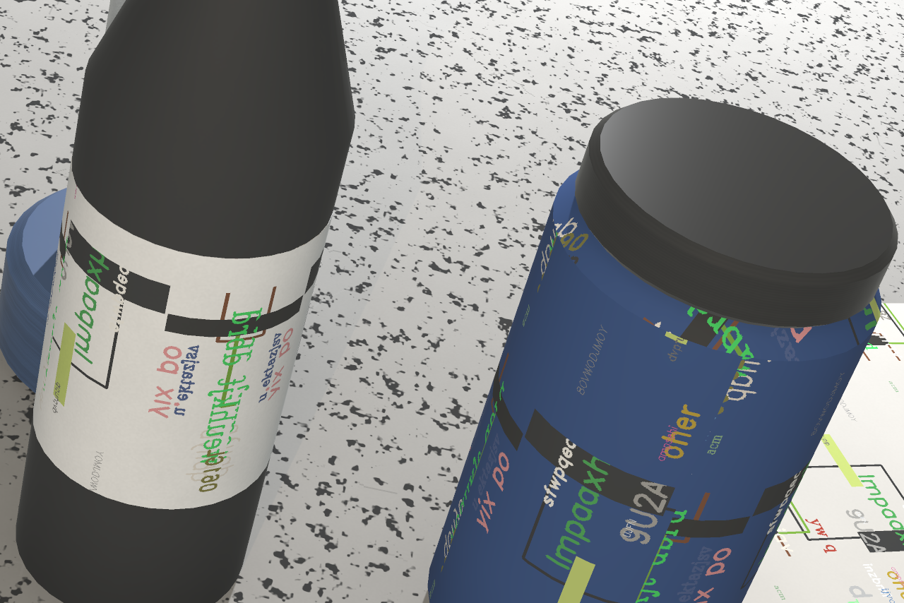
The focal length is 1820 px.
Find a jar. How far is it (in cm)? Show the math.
Pixel: (668, 363)
Edges: (511, 329), (822, 434)
Apparent size = sqrt((822 - 511)^2 + (434 - 329)^2) = 328 px
Physical size ≈ 7.6 cm
Distance = focal length * physical size / apparent size = 1820 * 7.6 / 328 = 42.2 cm
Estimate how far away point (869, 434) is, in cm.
56.4
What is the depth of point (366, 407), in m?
0.55
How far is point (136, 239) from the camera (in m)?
0.39
